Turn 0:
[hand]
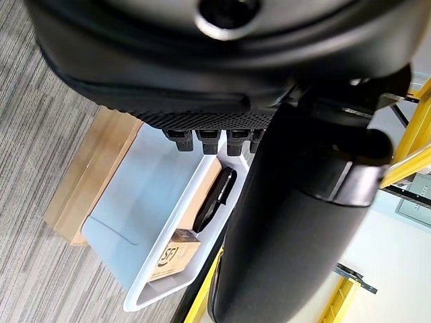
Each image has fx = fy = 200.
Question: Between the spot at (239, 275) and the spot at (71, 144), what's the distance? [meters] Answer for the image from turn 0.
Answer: The distance is about 0.825 m.

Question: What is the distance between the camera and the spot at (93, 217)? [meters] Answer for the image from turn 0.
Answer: 0.642 m, roughly.

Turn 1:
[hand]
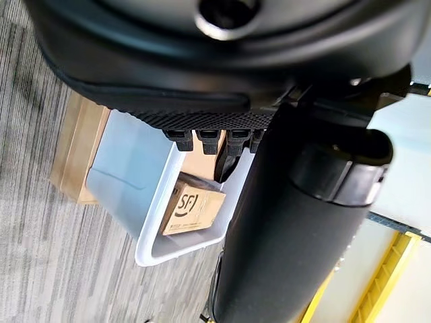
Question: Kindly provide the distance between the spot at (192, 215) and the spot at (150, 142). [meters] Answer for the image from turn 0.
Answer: Best guess: 0.297 m.

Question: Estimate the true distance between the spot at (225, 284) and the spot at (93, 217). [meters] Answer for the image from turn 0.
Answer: Straight line: 0.720 m.

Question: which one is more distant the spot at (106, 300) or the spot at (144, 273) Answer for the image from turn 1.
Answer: The spot at (144, 273) lies farther out.

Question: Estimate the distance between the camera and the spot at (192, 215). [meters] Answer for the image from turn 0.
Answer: About 0.742 m.

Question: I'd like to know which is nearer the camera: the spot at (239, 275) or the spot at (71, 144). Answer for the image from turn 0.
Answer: The spot at (239, 275), it seems.

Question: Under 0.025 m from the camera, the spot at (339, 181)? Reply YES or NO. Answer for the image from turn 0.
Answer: NO

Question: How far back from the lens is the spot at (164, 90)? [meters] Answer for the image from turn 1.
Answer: The spot at (164, 90) sits about 0.055 m away.

